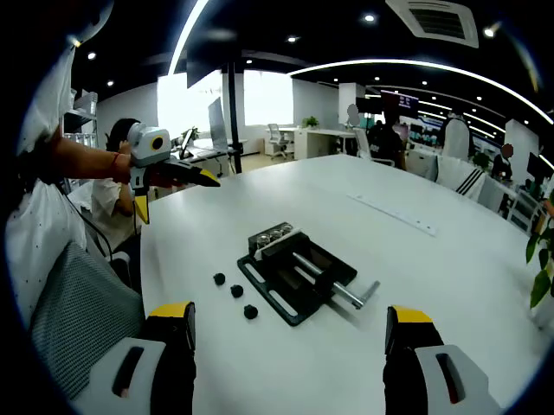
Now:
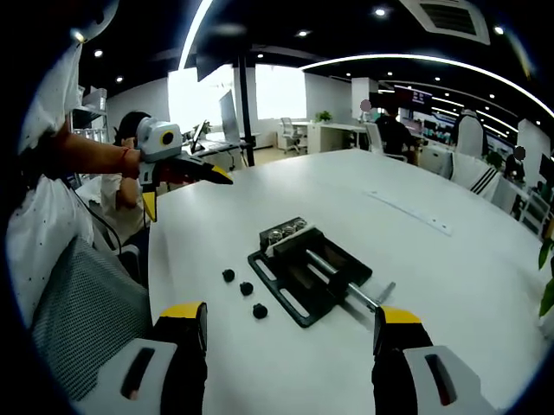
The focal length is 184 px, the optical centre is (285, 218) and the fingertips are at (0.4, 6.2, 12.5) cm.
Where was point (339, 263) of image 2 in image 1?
[325, 264]
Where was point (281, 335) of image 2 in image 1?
[272, 334]
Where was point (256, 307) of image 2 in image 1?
[247, 308]
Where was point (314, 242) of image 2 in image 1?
[300, 245]
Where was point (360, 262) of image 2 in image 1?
[345, 263]
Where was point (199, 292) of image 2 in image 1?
[190, 295]
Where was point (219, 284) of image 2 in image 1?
[210, 288]
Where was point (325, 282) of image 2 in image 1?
[311, 282]
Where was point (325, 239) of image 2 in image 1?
[310, 242]
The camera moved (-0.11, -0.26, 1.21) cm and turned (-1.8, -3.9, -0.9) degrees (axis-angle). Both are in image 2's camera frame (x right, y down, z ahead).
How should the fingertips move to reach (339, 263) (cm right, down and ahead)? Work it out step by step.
Match in image 1: (325, 264)
Lens distortion: small
Corrected for the turn = (325, 264) rotated by (1.8, 3.9, 0.9) degrees = (337, 259)
Shift in y = 259 - 263 = -4 px, too small to triangulate
Depth by eye ≈ 24.9 cm
Right of the camera ≈ 7.7 cm
Down from the camera ≈ 6.4 cm
Offset = (right, down, depth) - fingertips = (7.7, 6.4, 24.9) - (0.4, 6.2, 12.5) = (7.3, 0.2, 12.4) cm
Would closing now pinch that exact spot? no
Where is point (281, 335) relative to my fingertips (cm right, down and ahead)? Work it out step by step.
Match in image 1: (272, 334)
Lens distortion: too large to triangulate
Depth by eye ≈ 18.6 cm
Right of the camera ≈ -0.5 cm
Down from the camera ≈ 13.8 cm
Offset = (right, down, depth) - fingertips = (-0.5, 13.8, 18.6) - (0.4, 6.2, 12.5) = (-0.9, 7.6, 6.1) cm
Would closing now pinch that exact spot? no
